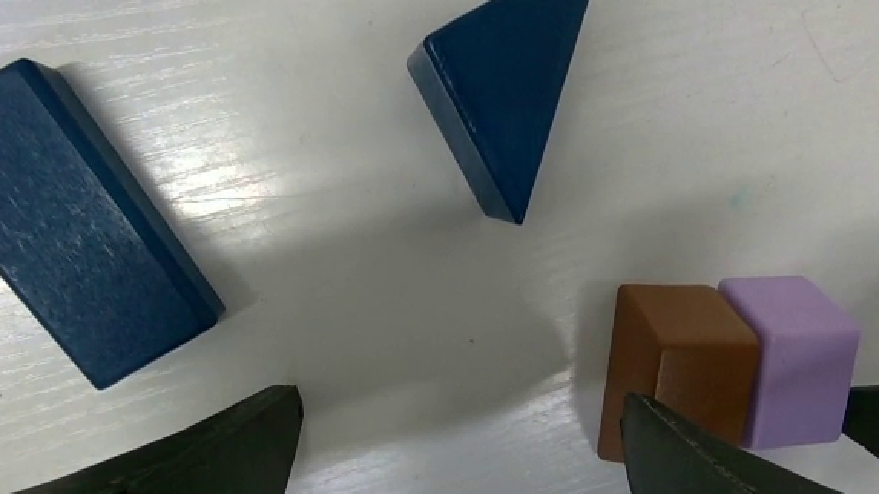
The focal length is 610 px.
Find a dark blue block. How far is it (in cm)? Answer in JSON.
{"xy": [83, 246], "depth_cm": 11.9}
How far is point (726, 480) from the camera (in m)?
0.088
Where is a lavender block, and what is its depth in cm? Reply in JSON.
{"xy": [809, 338], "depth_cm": 15.7}
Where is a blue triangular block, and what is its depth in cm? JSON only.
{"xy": [488, 74], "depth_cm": 11.5}
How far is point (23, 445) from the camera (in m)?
0.139
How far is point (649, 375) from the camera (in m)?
0.152
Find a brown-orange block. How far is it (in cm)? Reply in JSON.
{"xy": [683, 350], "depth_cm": 14.8}
